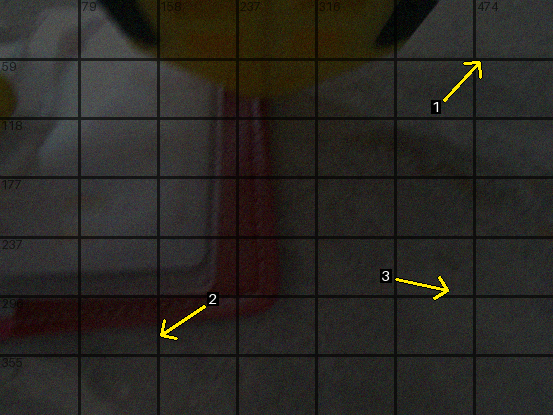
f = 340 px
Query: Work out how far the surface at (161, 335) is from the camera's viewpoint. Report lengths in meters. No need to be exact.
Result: 0.07 metres
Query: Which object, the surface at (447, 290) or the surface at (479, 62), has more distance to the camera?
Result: the surface at (479, 62)
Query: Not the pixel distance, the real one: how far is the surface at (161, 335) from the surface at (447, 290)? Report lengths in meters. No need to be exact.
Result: 0.06 metres
